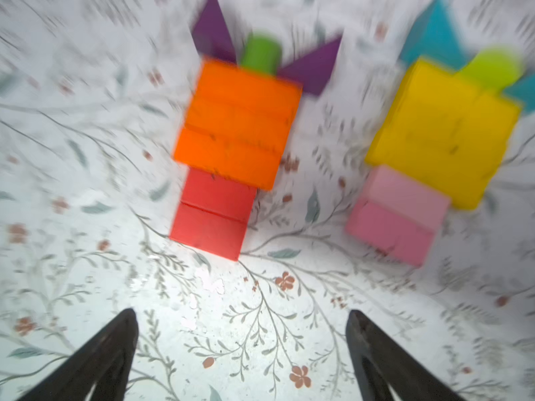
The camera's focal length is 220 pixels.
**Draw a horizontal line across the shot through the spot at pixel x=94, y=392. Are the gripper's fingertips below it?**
no

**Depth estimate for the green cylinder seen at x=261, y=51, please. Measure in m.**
0.192

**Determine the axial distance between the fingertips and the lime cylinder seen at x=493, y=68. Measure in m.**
0.132

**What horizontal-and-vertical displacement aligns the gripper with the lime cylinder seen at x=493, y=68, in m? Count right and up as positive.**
(+0.189, +0.093)

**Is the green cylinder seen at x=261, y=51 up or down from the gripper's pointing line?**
up

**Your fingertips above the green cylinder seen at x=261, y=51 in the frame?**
no

